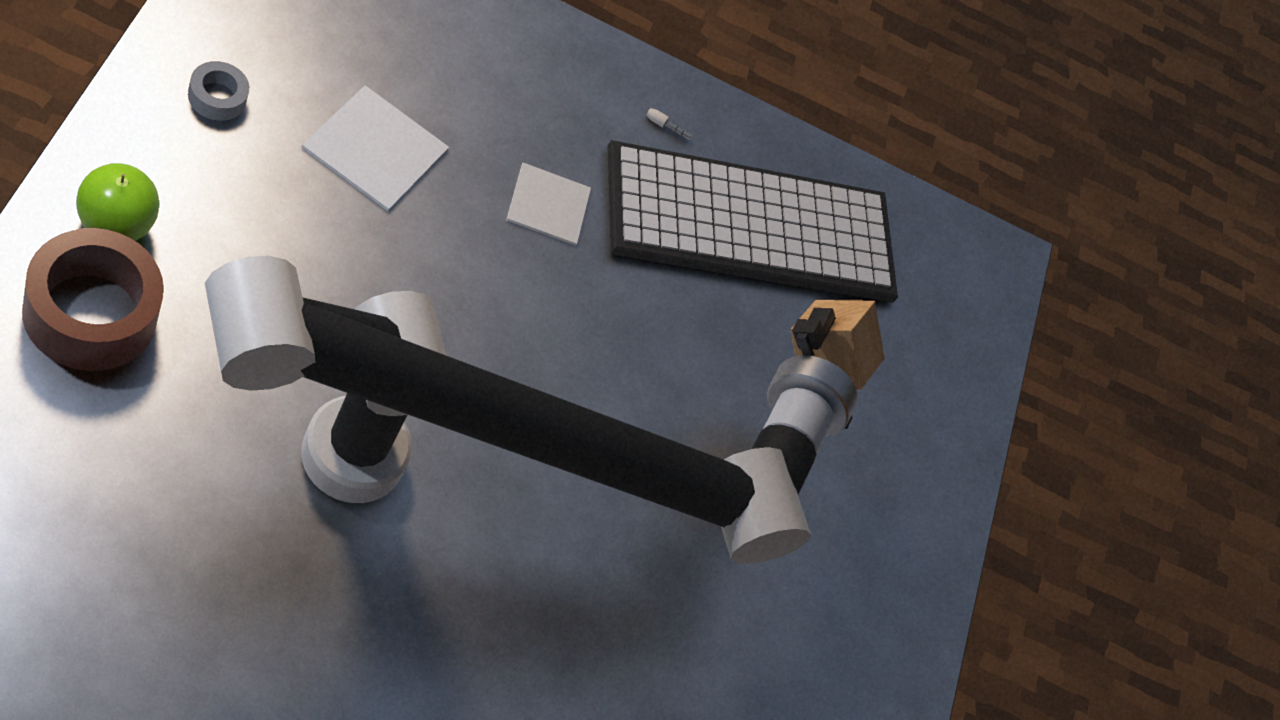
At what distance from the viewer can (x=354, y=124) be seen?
68.26 inches

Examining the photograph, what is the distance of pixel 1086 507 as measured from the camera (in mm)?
2866

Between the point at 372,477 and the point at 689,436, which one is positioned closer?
the point at 372,477

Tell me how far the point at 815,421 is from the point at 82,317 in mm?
621

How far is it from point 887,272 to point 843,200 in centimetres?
9.0

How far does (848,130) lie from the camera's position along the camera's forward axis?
10.169ft

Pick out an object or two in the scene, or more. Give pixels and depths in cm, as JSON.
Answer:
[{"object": "tile", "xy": [375, 147], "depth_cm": 172.9}]

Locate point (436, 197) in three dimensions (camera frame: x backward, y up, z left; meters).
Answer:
(-1.730, 0.153, 0.191)

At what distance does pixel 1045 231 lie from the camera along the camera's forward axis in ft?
10.297

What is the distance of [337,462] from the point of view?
1.517 meters

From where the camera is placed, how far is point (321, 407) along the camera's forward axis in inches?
60.68

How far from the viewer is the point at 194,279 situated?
159.8 centimetres

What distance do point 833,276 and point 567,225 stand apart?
27.3 centimetres

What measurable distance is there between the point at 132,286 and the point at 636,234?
479 mm

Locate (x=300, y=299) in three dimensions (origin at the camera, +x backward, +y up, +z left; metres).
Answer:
(-1.321, 0.043, 0.244)

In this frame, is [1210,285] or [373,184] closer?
[373,184]

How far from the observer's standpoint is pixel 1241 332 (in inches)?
125.11

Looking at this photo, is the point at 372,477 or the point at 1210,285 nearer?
the point at 372,477
